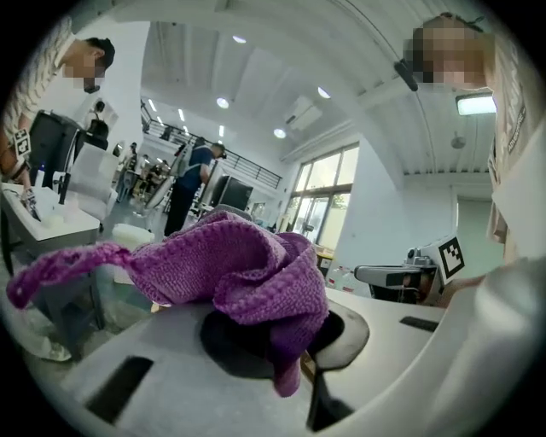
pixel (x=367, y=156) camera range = 2.9 m
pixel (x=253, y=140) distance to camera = 5.6 m
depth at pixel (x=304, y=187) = 5.4 m
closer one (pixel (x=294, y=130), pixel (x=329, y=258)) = pixel (x=329, y=258)
